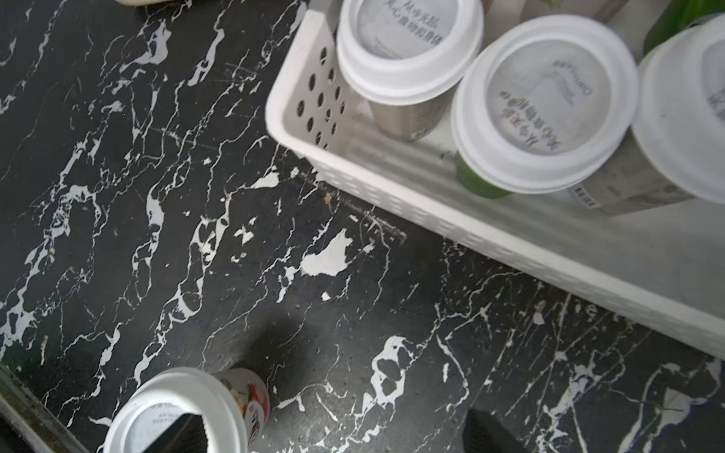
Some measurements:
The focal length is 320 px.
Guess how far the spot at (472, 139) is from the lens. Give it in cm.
Roughly 15.4 cm.

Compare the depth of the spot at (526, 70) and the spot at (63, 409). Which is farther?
The spot at (63, 409) is more distant.

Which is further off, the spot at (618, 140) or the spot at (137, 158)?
It's the spot at (137, 158).

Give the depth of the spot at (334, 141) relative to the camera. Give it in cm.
I'd say 22.5 cm.

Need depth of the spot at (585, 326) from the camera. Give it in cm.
Looks like 20.1 cm.

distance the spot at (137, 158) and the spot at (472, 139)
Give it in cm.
Just about 26.5 cm.

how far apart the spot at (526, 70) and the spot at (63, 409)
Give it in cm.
Roughly 38.3 cm in a straight line.

